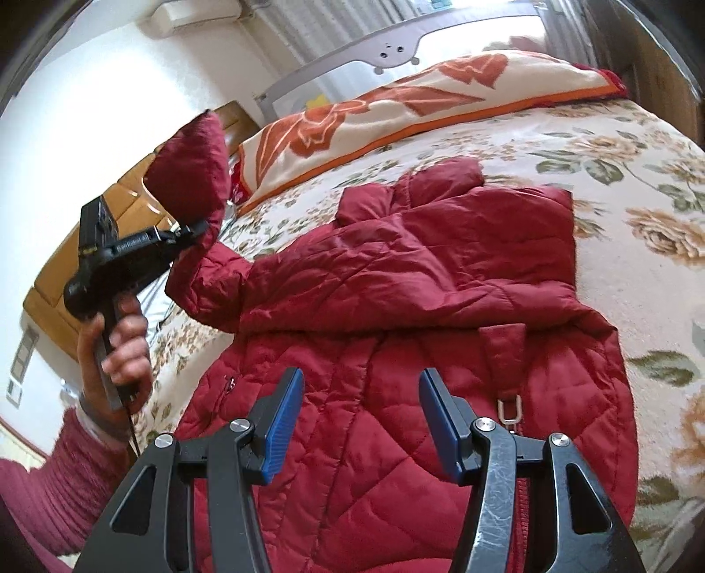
Prompt: Tell me the distance from the viewpoint to pixel (x=276, y=199).
[A] 17 in
[B] 33 in
Response: B

Prompt: the depth at pixel (x=528, y=266)?
[A] 4 in
[B] 8 in
Response: B

Prompt: Which is further into the scene, pixel (x=458, y=207) or pixel (x=513, y=213)?
[A] pixel (x=458, y=207)
[B] pixel (x=513, y=213)
Response: A

Prompt: how far away is pixel (x=513, y=213) from pixel (x=476, y=368)
[A] 2 in
[B] 4 in
[C] 6 in
Response: C

Prompt: With pixel (x=298, y=363) as zero, what's the depth of pixel (x=466, y=169)?
[A] 2 in
[B] 3 in
[C] 1 in
[D] 5 in
Response: B

Prompt: I want to know how far pixel (x=476, y=368) is from the camera.
[A] 7 in
[B] 3 in
Response: A

